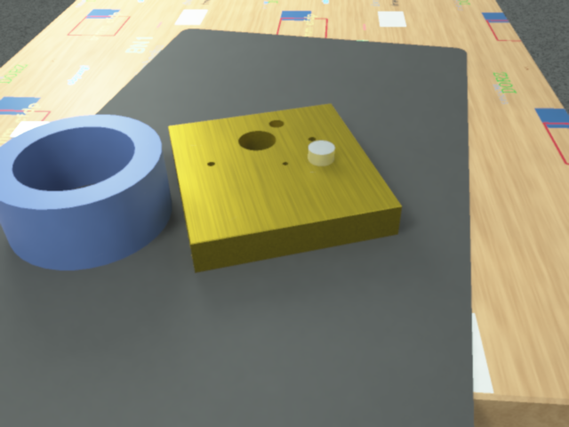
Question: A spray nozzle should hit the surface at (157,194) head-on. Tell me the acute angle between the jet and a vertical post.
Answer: 90 degrees

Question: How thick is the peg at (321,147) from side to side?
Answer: 0.018 meters

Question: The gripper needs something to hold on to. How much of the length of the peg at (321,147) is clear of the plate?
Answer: 0.009 meters

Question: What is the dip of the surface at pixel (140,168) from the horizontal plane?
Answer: 0 degrees

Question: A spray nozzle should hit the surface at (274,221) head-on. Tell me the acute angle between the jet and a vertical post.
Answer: 0 degrees

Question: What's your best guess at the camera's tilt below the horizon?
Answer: 39 degrees

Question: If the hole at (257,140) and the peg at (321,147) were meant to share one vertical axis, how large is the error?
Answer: 0.053 meters

